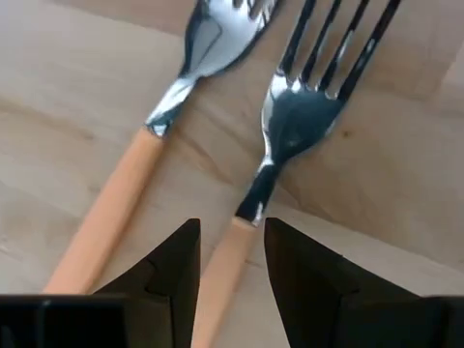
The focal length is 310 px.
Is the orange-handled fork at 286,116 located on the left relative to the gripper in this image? no
